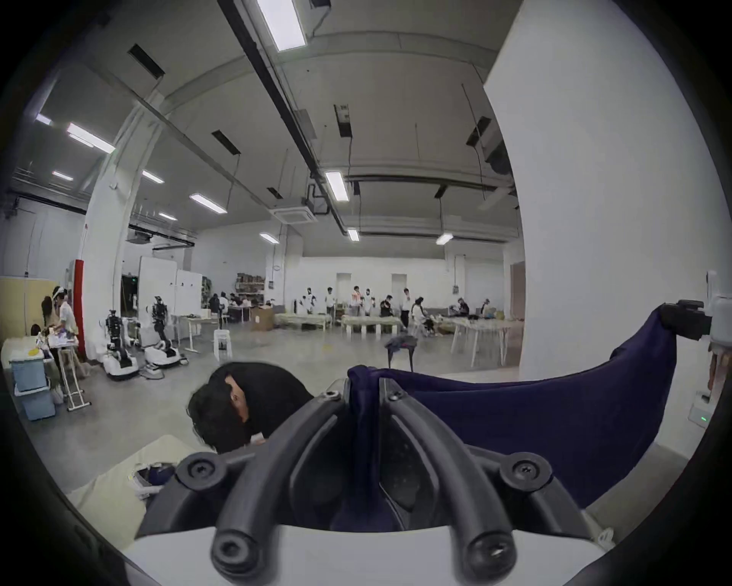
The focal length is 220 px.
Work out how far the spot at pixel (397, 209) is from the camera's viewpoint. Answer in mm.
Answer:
About 8957 mm.
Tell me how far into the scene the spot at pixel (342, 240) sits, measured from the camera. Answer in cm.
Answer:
About 867.5 cm.
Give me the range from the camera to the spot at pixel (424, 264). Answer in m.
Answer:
About 8.473 m.
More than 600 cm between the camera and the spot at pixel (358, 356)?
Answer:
No.
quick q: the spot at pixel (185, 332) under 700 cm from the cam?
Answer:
Yes.
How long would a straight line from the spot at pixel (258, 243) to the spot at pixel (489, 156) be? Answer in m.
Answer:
About 8.924 m.
